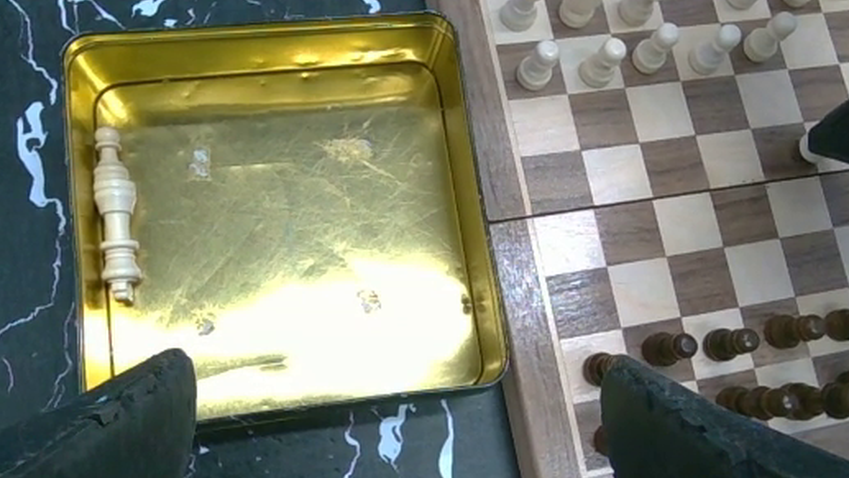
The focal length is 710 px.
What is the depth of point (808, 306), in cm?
34.3
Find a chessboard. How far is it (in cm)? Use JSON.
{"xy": [674, 229], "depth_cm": 34.1}
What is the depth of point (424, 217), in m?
0.349
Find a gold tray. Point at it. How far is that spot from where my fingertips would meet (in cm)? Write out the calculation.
Where the fingertips would meet: at (396, 369), depth ~ 14.9 cm
Gold tray: at (321, 284), depth ~ 33.7 cm
Ahead = object depth - fingertip depth = 33.7 - 14.9 = 18.8 cm
Right of the fingertips ~ -3.9 cm
Down from the fingertips ~ -1.7 cm
Distance = sqrt(ahead**2 + right**2 + down**2) = sqrt(18.8**2 + (-3.9)**2 + (-1.7)**2) = 19.3 cm
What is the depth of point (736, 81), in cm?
36.1
